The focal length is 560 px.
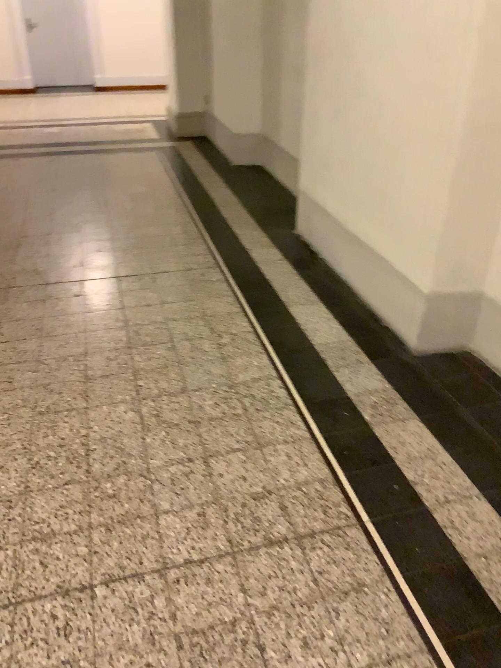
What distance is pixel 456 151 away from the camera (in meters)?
2.13

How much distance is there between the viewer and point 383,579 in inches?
61.5

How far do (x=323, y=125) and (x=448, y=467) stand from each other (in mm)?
2194

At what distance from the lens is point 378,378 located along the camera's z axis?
94.2 inches

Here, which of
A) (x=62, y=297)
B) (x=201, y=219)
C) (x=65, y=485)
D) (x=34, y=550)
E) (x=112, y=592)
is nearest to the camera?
(x=112, y=592)

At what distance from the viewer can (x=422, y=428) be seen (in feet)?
6.96

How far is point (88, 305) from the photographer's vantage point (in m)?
2.93

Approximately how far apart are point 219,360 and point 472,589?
1359 millimetres

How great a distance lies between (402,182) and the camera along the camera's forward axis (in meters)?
2.57

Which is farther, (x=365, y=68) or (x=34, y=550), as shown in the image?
(x=365, y=68)

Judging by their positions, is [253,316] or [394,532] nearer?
[394,532]

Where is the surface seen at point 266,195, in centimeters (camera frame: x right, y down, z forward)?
(14, -108, 458)

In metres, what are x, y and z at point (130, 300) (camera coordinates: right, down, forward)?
(-0.64, -0.14, 2.99)

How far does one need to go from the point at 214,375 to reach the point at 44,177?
339cm

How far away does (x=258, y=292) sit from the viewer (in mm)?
3082

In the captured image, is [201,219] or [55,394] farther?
[201,219]

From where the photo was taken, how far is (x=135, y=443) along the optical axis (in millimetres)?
2025

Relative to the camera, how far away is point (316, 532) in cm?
170

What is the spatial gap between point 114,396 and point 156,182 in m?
2.99

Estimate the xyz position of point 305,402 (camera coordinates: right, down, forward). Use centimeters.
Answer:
(23, 30, 225)

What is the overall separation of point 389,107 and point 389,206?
0.45m

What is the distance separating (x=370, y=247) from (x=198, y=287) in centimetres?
97

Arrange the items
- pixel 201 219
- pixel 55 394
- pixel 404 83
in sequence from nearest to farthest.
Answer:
pixel 55 394 < pixel 404 83 < pixel 201 219
